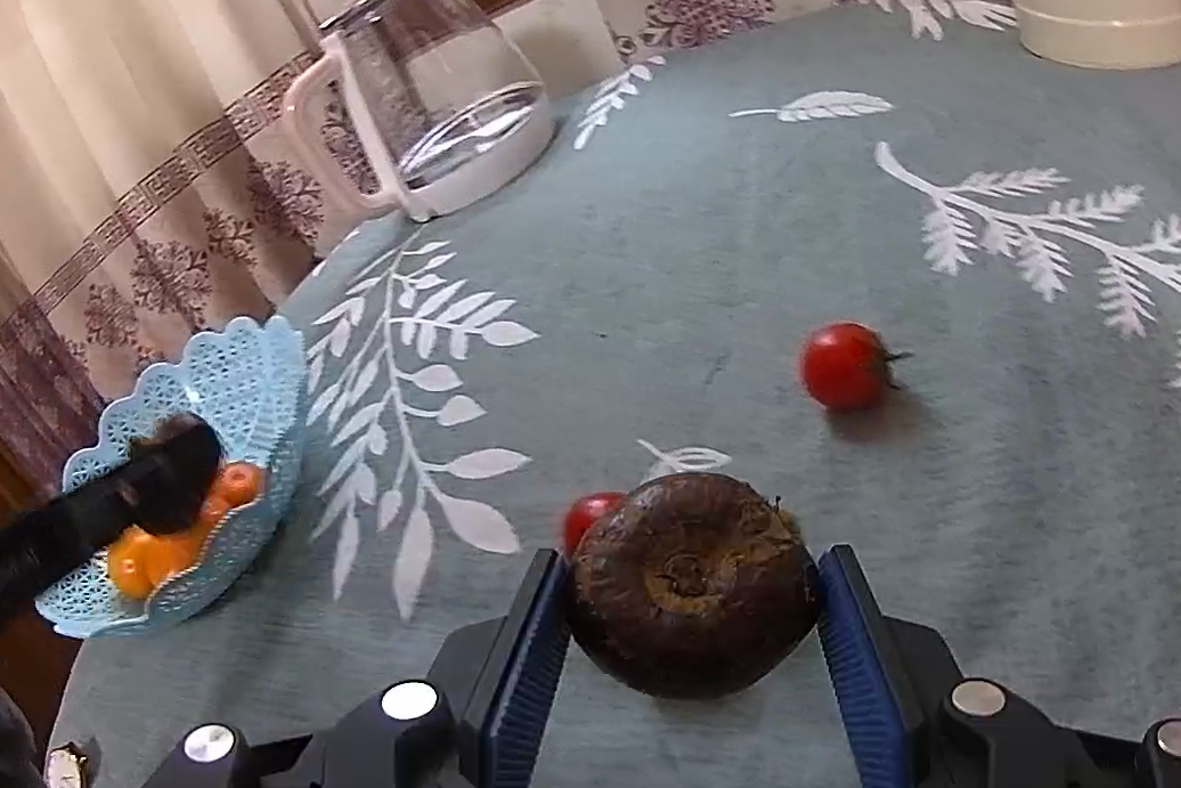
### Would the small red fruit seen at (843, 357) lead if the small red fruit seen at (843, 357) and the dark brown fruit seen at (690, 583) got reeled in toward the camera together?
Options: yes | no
no

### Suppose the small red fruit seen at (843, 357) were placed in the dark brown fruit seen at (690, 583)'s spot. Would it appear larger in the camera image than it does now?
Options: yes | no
yes

